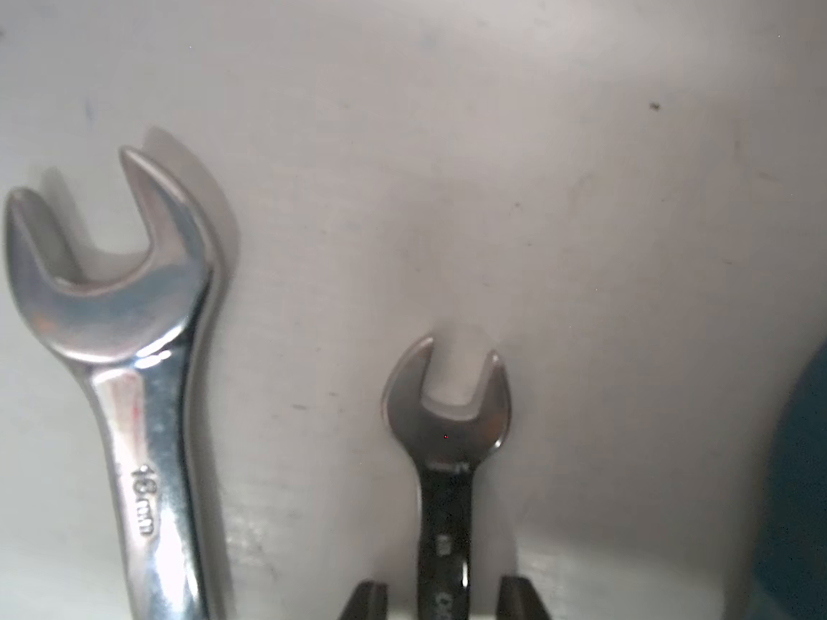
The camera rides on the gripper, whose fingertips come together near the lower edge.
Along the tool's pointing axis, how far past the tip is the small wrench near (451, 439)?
0.9 centimeters

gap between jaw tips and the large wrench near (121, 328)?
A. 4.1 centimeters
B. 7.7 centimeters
B

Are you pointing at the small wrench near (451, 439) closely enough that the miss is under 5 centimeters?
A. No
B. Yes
B

